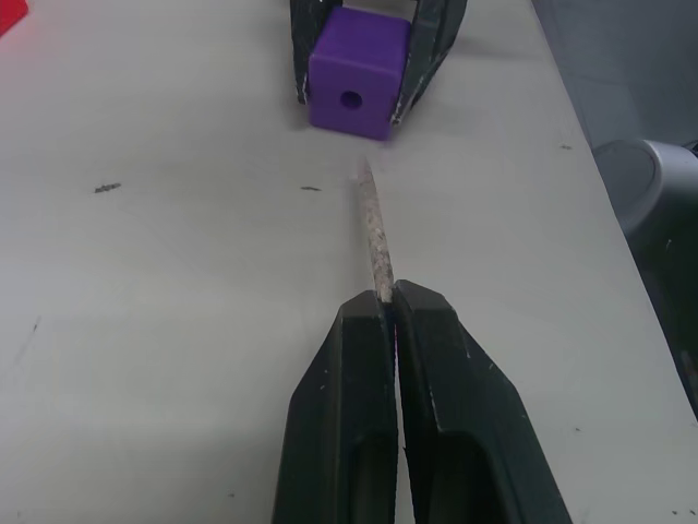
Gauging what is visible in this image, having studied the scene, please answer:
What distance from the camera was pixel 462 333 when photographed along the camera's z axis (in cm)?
7.3

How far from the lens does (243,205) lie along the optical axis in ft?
0.446

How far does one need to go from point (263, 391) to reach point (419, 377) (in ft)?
0.170

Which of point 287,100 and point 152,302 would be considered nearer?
point 152,302

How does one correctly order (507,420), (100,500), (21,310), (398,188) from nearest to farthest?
1. (507,420)
2. (100,500)
3. (21,310)
4. (398,188)

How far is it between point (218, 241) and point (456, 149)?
91mm

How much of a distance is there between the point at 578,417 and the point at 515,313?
31mm

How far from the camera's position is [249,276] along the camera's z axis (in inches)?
4.80

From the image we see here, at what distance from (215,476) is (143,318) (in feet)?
0.149

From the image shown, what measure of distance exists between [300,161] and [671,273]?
0.282 meters

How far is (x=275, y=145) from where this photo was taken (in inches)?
5.99

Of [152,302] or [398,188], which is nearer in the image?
[152,302]

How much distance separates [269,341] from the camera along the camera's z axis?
11.2cm

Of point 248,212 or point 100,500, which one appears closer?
point 100,500

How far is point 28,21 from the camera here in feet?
0.615

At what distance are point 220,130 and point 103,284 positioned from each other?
6.8 cm

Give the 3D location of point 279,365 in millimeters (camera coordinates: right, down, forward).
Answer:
(-18, 26, 108)

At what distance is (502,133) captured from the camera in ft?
0.544

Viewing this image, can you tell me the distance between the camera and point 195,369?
4.21 inches

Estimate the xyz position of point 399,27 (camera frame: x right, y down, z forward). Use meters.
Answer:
(0.017, -0.079, 0.144)

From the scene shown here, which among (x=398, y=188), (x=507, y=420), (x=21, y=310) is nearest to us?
(x=507, y=420)

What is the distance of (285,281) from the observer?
0.400 feet

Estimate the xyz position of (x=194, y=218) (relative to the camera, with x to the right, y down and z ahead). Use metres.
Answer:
(-0.048, -0.013, 0.132)
